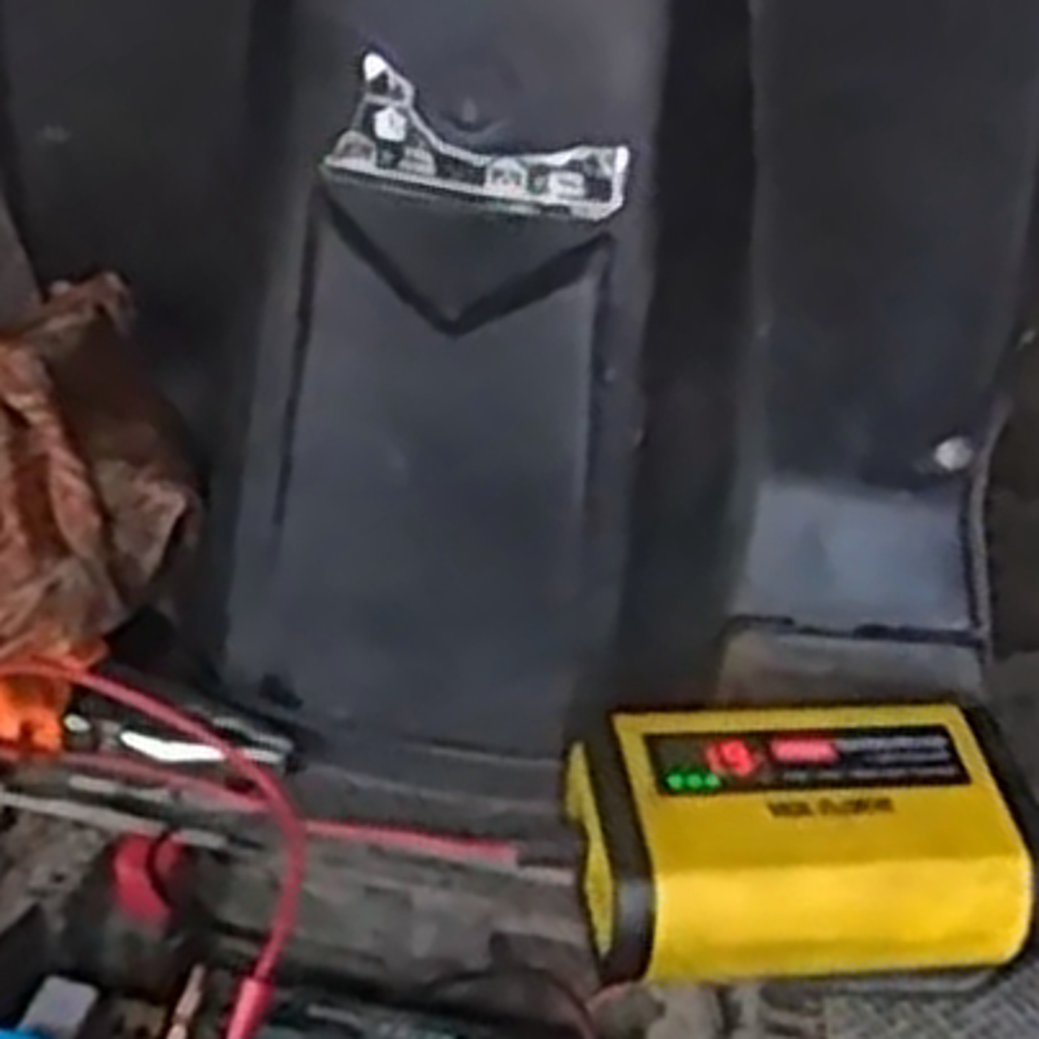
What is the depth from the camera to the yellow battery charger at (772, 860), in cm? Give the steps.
Edges: (579, 851), (1026, 836)
True size across the view: about 12.4 cm
Size in pixels = sqrt((1026 - 579)^2 + (851 - 836)^2) = 447 px
Focal length: about 2050 px
Depth = focal length * true size / size in pixels = 2050 * 12.4 / 447 = 56.9 cm
